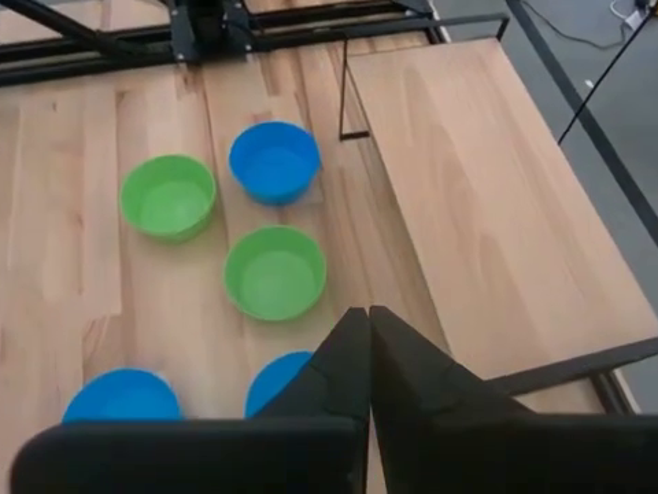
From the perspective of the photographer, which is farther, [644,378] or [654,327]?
[644,378]

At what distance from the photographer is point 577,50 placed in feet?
6.630

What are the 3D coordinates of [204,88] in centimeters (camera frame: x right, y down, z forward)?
(-19.4, -24.8, 69.5)

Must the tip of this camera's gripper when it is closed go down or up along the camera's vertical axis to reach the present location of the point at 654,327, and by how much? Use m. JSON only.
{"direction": "down", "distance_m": 0.052}

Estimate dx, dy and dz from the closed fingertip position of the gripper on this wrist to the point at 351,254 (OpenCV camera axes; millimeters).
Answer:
(19, -9, 468)

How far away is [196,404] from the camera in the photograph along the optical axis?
48.6 centimetres

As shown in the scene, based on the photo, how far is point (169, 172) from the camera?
1.958 feet

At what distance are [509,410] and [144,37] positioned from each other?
817 millimetres

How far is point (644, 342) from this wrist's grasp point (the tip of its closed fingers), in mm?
354

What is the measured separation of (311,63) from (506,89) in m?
0.338

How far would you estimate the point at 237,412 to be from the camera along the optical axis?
0.485 m

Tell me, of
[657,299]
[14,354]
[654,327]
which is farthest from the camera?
[657,299]

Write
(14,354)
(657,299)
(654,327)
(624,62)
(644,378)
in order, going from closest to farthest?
(654,327) → (14,354) → (644,378) → (657,299) → (624,62)

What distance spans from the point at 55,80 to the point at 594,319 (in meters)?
0.796

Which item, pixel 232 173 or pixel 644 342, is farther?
pixel 232 173

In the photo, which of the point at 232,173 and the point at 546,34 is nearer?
the point at 232,173

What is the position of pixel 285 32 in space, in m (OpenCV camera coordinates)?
(-0.073, -0.361, 0.748)

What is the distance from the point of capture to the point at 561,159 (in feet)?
1.547

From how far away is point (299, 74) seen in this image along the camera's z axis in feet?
2.350

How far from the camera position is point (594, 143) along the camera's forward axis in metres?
1.778

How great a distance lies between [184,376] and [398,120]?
37.2 centimetres

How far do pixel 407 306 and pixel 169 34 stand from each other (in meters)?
0.579

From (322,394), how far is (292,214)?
0.542 meters

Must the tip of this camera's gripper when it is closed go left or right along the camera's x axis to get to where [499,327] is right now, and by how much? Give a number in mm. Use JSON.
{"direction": "right", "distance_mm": 138}

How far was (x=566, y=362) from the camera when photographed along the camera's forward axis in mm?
351

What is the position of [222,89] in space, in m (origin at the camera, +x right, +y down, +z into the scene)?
(-0.166, -0.246, 0.695)

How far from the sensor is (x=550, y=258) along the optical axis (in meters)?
0.416
